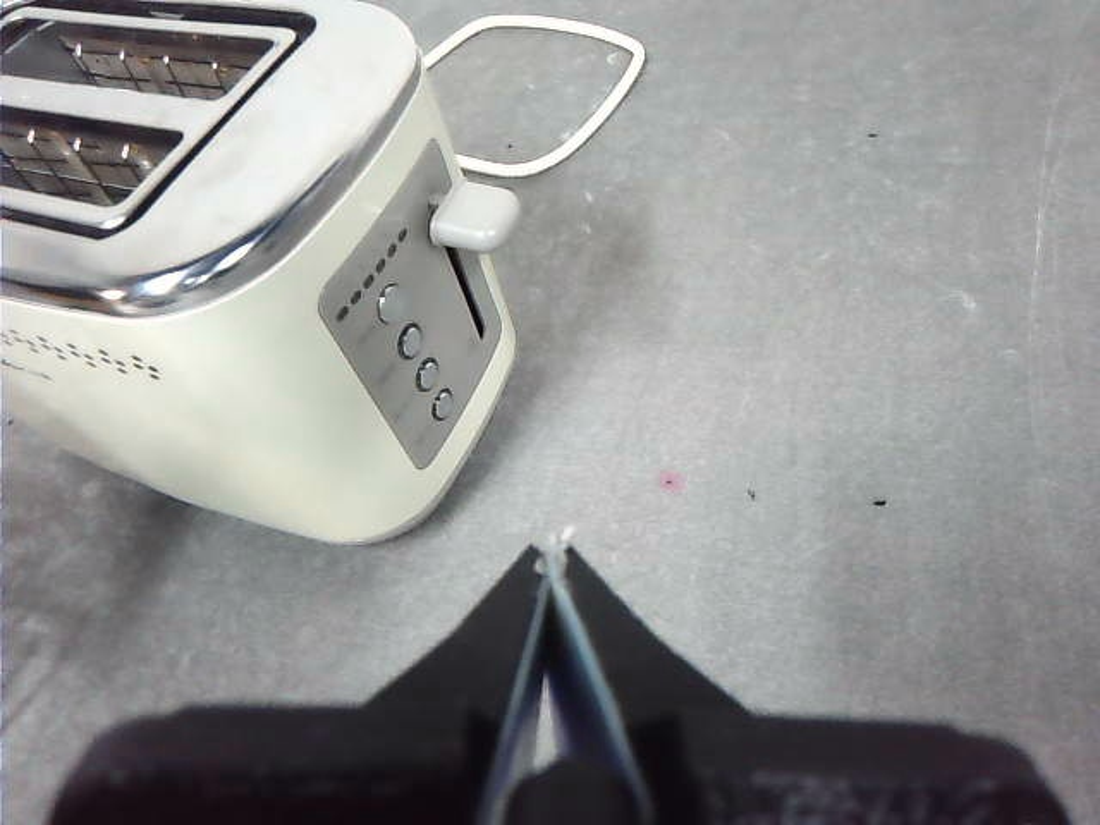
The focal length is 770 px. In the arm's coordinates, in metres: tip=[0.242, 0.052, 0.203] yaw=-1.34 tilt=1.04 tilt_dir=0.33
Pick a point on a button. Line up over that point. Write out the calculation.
Button: at (409, 342)
Spot straight below the gripper: (644, 801)
Gap right in the picture ~ -0.072 m
Gap up in the picture ~ 0.137 m
Picture right, in the arm's axes = (cos(yaw), sin(yaw)) = (cos(-1.34), sin(-1.34)) = (0.229, -0.973)
Picture up, in the arm's axes = (-sin(yaw), cos(yaw)) = (0.973, 0.229)
Move = gap right * picture right + gap up * picture up = -0.072 * (0.229, -0.973) + 0.137 * (0.973, 0.229) = (0.117, 0.101) m
New position = tip + move = (0.242, 0.052) + (0.117, 0.101) = (0.359, 0.153) m
Length of the move = sqrt(0.117**2 + 0.101**2) = 0.155 m
Lined up before moving (within 0.02 m)? 0.155 >= 0.02, so no
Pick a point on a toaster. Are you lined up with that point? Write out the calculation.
Toaster: at (258, 322)
Spot straight below the gripper: (644, 801)
Gap right in the picture ~ -0.097 m
Gap up in the picture ~ 0.102 m
Picture right, in the arm's axes = (cos(yaw), sin(yaw)) = (cos(-1.34), sin(-1.34)) = (0.229, -0.973)
Picture up, in the arm's axes = (-sin(yaw), cos(yaw)) = (0.973, 0.229)
Move = gap right * picture right + gap up * picture up = -0.097 * (0.229, -0.973) + 0.102 * (0.973, 0.229) = (0.077, 0.118) m
New position = tip + move = (0.242, 0.052) + (0.077, 0.118) = (0.319, 0.170) m
Length of the move = sqrt(0.077**2 + 0.118**2) = 0.141 m
Lined up (within 0.02 m)? 0.141 >= 0.02, so no
